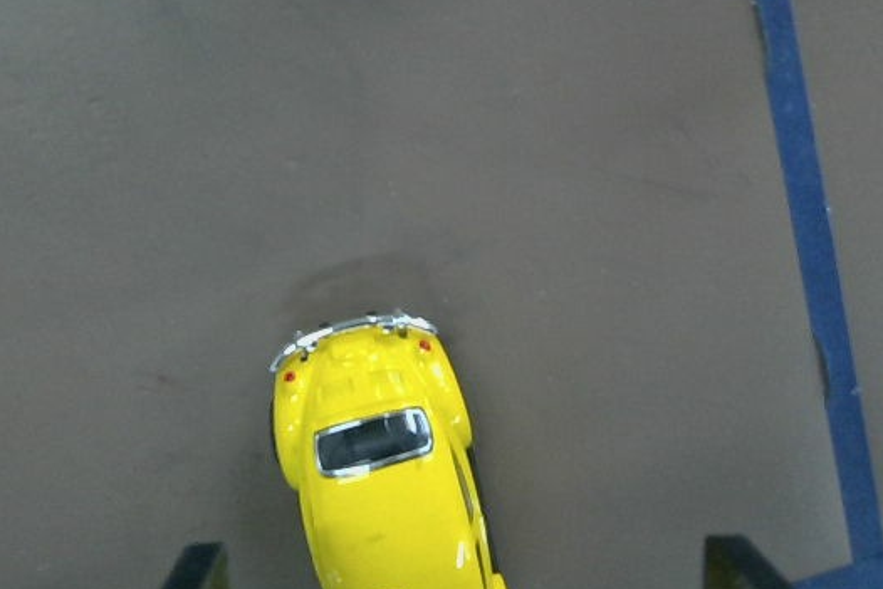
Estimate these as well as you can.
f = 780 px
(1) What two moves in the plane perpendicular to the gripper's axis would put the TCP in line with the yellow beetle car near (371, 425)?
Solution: It's 1.9 centimetres left and 2.3 centimetres up.
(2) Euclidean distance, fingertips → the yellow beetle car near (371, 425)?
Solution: Estimated at 3.3 centimetres.
